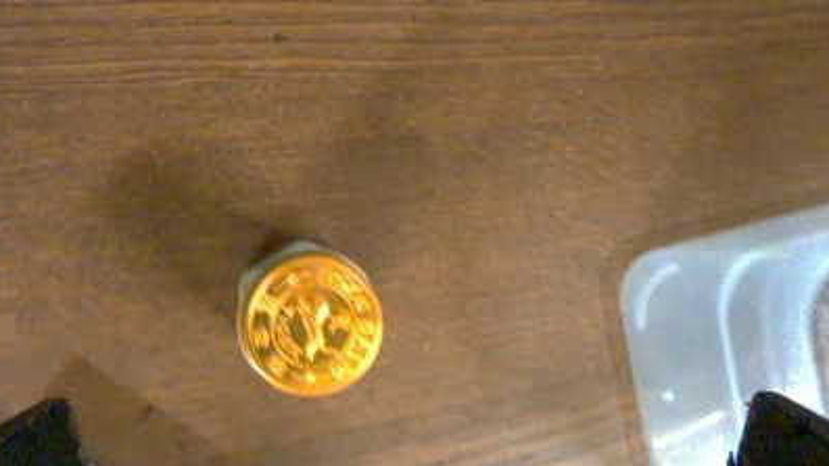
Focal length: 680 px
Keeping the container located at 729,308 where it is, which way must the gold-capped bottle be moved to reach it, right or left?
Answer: right
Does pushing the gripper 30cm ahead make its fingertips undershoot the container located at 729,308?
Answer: no
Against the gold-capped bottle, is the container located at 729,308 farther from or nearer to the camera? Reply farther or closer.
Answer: farther
